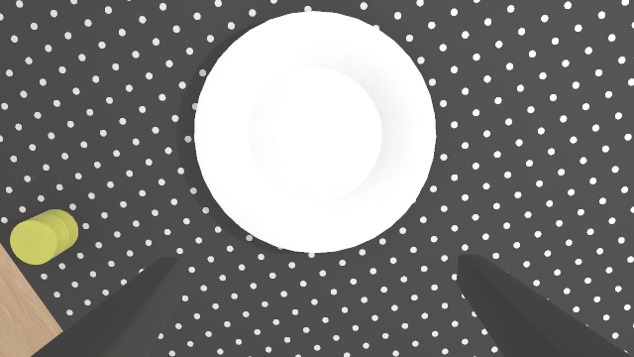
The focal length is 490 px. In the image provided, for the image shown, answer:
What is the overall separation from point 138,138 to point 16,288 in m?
0.987

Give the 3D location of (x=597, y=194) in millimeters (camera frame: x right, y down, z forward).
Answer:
(233, 14, 406)

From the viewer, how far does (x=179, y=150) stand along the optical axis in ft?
1.331

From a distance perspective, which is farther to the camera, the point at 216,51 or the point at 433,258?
the point at 433,258

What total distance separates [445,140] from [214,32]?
0.205 meters

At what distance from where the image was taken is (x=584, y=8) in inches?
14.89

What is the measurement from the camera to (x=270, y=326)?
43.4 cm

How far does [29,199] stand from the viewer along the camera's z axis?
41.6 cm

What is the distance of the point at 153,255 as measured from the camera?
0.424 metres

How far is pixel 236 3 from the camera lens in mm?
383

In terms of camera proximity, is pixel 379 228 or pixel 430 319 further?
pixel 430 319

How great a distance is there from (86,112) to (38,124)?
4.3cm

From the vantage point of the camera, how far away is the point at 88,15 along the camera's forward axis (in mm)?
387

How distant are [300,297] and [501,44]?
26.8cm

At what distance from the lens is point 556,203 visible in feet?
1.338

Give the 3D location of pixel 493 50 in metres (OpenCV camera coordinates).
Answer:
(0.140, -0.101, 0.385)
